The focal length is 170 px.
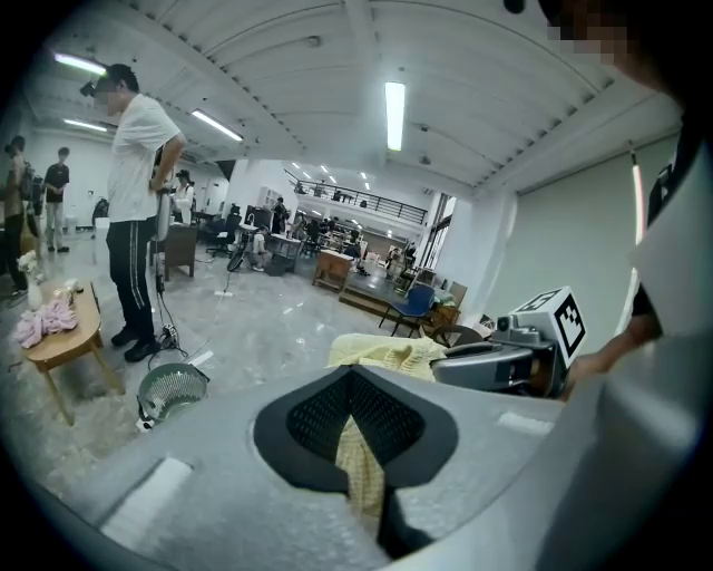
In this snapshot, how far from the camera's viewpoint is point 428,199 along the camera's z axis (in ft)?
14.92

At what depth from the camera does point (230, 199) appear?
3.93 meters

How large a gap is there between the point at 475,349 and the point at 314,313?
2.27 metres

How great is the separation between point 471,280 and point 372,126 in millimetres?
2884

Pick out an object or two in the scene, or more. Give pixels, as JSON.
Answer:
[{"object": "yellow cloth", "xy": [360, 462]}]

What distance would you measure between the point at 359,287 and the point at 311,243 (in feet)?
6.71

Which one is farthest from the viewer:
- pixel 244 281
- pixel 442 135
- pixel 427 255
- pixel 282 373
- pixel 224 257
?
pixel 427 255

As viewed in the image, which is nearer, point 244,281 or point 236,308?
point 236,308

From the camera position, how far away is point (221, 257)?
129.81 inches

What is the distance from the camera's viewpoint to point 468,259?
8.534 ft

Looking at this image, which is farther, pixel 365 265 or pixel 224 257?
pixel 365 265

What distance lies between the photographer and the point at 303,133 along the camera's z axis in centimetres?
261.4

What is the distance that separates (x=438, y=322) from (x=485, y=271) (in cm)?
109.1

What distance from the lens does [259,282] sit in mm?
2702

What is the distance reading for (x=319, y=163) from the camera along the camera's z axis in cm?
330.5

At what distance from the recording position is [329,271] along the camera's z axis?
3402 mm

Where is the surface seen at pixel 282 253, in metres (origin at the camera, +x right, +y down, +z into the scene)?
(-1.620, -0.660, 3.678)

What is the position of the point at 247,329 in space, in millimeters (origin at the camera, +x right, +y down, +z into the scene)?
(-1059, 476, 1509)
